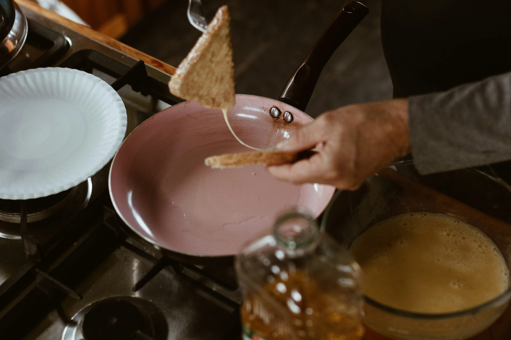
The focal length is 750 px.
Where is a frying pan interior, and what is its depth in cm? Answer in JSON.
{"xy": [200, 189], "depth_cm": 84.5}
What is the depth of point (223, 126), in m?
0.889
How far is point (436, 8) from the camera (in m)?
0.901
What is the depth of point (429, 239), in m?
0.741
